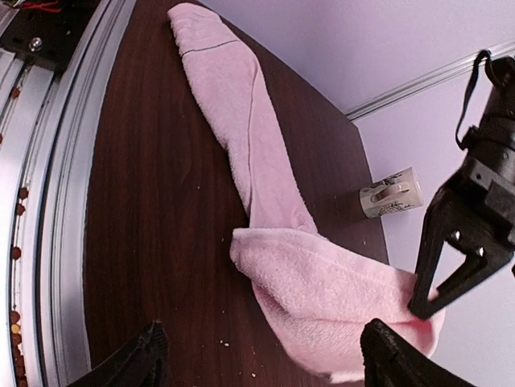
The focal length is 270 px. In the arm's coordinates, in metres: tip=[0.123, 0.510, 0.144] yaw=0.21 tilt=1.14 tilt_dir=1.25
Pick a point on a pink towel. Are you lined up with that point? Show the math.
Pink towel: pixel (319, 290)
Going straight down, the gripper lands at: (134, 324)
Error right in the image ≈ 0.075 m
Error up in the image ≈ 0.027 m
Image right, in the arm's axes = (cos(yaw), sin(yaw)) = (cos(0.21), sin(0.21)) = (0.978, 0.208)
Image up, in the arm's axes = (-sin(yaw), cos(yaw)) = (-0.208, 0.978)
Move = error right × image right + error up × image up = 0.075 × (0.978, 0.208) + 0.027 × (-0.208, 0.978) = (0.068, 0.042) m
New position = tip + move = (0.123, 0.510) + (0.068, 0.042) = (0.191, 0.552) m
Length of the move = √(0.068² + 0.042²) = 0.080 m
Lined up (within 0.02 m)? 0.080 ≥ 0.02, so no
